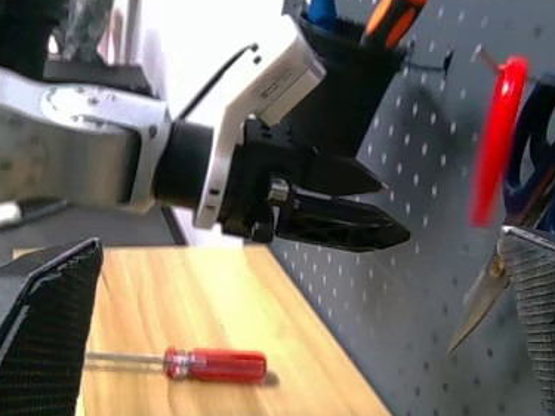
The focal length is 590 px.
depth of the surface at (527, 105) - 31cm
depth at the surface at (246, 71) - 29cm
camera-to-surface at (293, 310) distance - 61cm
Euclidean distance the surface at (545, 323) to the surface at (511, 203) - 23cm
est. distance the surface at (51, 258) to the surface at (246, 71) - 22cm
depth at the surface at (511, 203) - 31cm
